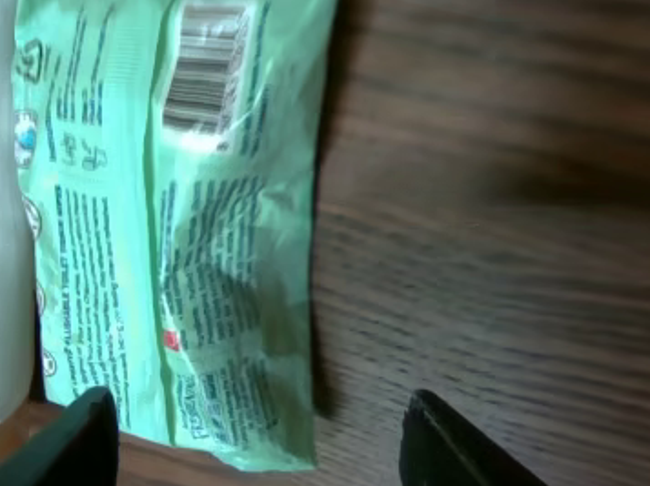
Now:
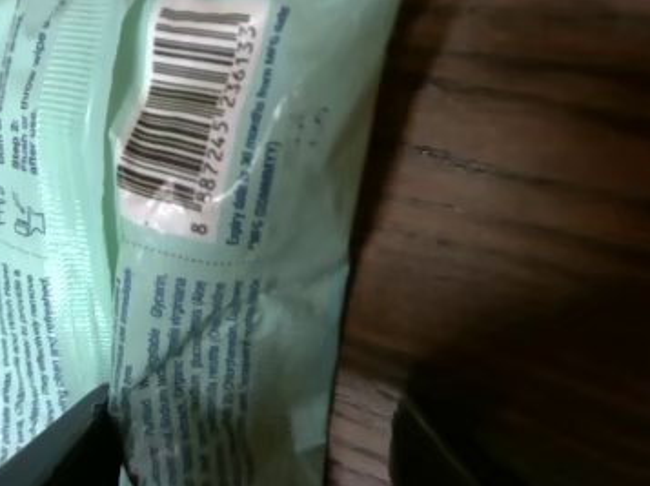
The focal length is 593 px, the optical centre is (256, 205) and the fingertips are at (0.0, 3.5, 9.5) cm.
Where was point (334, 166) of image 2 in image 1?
[303, 99]
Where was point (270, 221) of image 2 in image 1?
[264, 136]
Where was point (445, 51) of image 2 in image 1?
[375, 8]
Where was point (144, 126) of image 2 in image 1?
[177, 86]
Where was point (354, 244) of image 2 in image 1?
[318, 148]
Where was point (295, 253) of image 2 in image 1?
[280, 161]
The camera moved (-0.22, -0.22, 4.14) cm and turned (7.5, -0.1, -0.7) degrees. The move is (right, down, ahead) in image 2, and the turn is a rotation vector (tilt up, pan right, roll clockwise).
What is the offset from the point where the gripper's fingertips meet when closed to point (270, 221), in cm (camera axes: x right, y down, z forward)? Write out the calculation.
In image 1: (264, 136)
Lens distortion: small
Without the rotation = (264, 136) rotated by (-7.5, 0.1, 0.7) degrees = (265, 214)
Parallax in y = 214 − 221 = -7 px, too small to triangulate
Estimated depth ≈ 7.9 cm
Right of the camera = (x − centre x) × depth / focal length = (270 − 256) × 7.9 / 593 = 0.2 cm
Down from the camera = (y − centre y) × depth / focal length = (221 − 205) × 7.9 / 593 = 0.2 cm
Offset = (right, down, depth) − fingertips = (0.2, 0.2, 7.9) − (0.0, 3.5, 9.5) = (0.2, -3.3, -1.6) cm
If I closed now, would that point be between the fingertips? no
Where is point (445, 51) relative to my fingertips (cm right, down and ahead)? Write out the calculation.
In image 1: (375, 8)
Lens distortion: small
Without the rotation = (375, 8) rotated by (-7.5, 0.1, 0.7) degrees = (374, 92)
Parallax in x = 374 − 445 = -71 px
Pixels from centre = 374 − 256 = 118 px
Depth = (focal length × move right − pixels from centre × move ahead) / parallax = (593 × (-0.22) − 118 × 4.14) / (-71) = (-130.46 − 488.52) / (-71) = -618.98 / (-71) = 8.7 cm
Right of the camera = (x − centre x) × depth / focal length = (445 − 256) × 8.7 / 593 = 2.8 cm
Down from the camera = (y − centre y) × depth / focal length = (51 − 205) × 8.7 / 593 = -2.3 cm
Offset = (right, down, depth) − fingertips = (2.8, -2.3, 8.7) − (0.0, 3.5, 9.5) = (2.8, -5.8, -0.8) cm
If I closed now, would that point be between the fingertips? no
